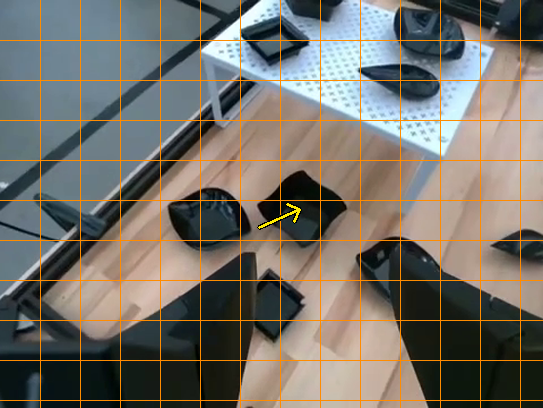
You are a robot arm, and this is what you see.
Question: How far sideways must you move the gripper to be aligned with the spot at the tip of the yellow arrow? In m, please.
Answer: left: 0.003 m

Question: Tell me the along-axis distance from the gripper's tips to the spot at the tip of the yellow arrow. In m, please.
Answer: around 0.350 m

